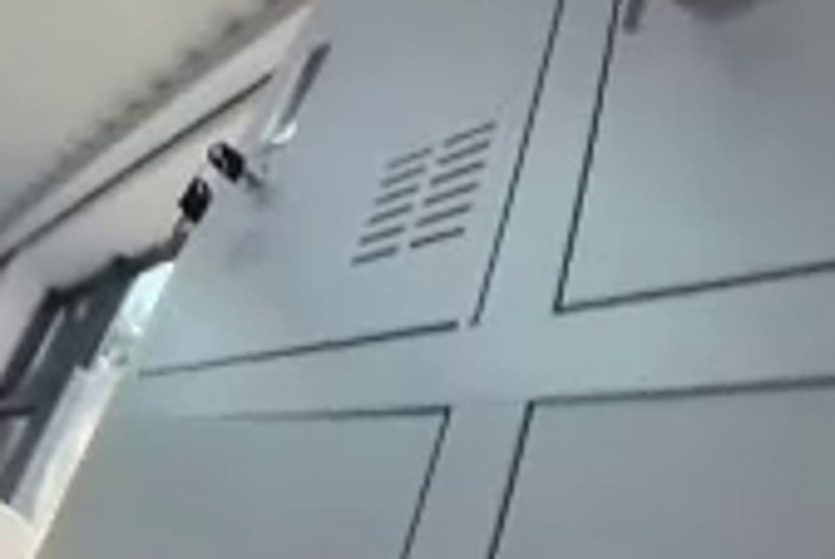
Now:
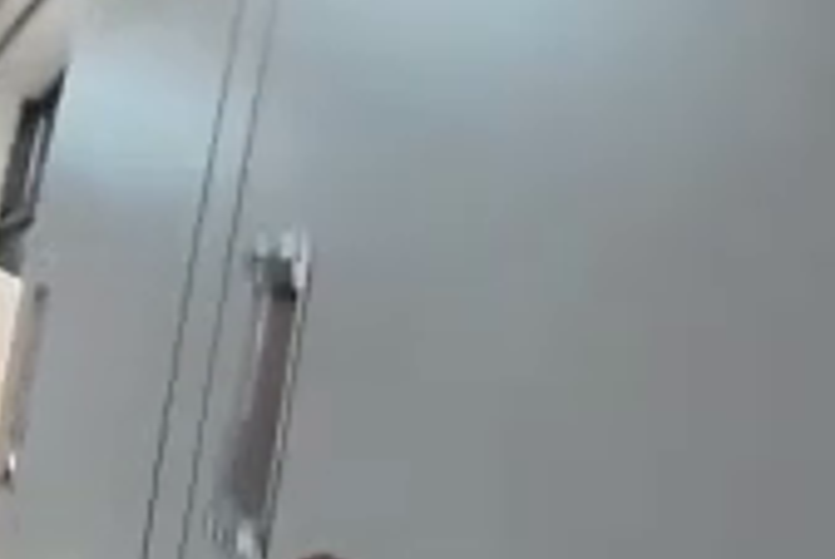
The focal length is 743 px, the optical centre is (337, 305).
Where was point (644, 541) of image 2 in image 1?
out of view
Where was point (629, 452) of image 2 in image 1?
out of view
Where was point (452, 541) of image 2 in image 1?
out of view
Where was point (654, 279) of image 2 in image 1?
out of view
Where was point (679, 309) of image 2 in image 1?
out of view
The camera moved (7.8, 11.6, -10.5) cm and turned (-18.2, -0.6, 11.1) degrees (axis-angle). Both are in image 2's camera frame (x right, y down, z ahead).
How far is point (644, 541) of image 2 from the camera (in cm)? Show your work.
In image 1: out of view, so can't triangulate
Depth ~ 14.0 cm
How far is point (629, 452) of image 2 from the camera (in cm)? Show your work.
In image 1: out of view, so can't triangulate
Depth ~ 14.7 cm
